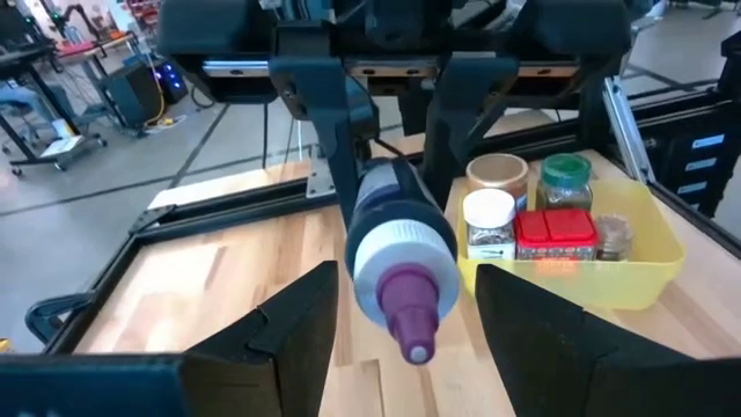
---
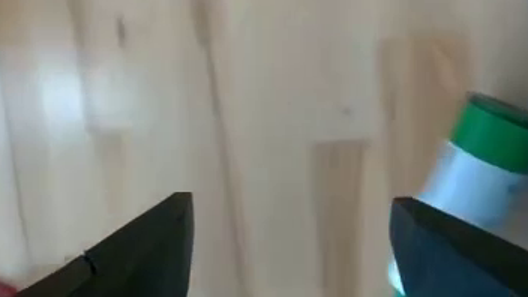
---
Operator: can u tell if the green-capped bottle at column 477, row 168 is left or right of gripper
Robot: Right, that's it.
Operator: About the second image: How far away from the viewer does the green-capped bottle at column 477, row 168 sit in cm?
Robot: 19.7 cm.
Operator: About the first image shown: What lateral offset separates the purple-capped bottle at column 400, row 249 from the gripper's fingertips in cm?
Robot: 0.4 cm left.
